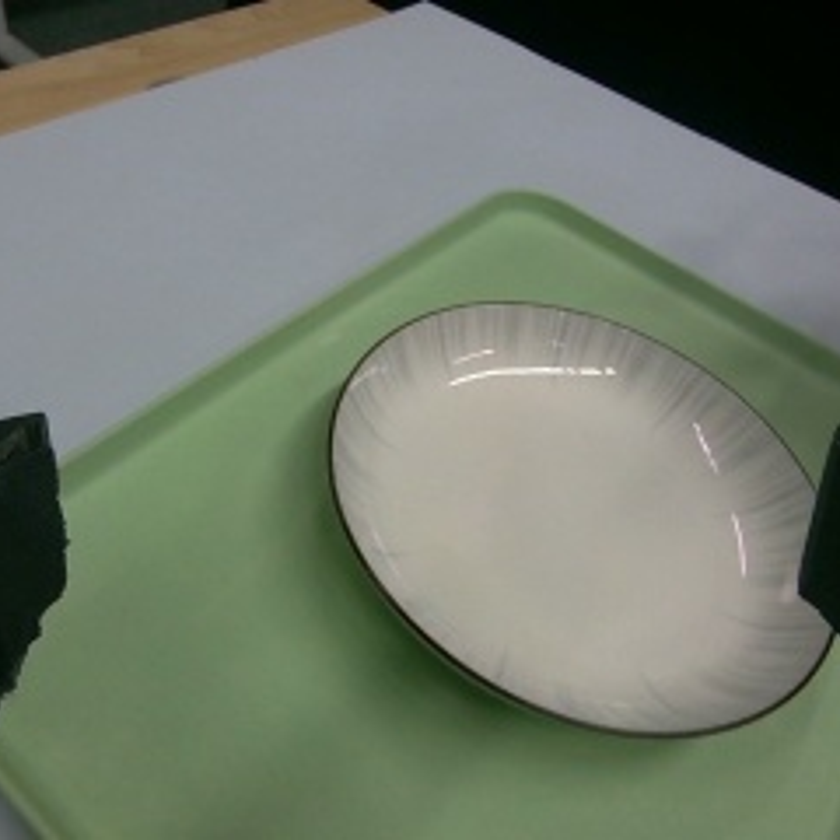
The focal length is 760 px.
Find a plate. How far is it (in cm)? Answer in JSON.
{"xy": [572, 509], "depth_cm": 29.0}
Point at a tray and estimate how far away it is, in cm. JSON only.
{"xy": [215, 579], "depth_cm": 25.0}
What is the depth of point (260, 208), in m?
0.397
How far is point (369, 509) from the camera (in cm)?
26.1
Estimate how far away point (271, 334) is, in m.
0.315
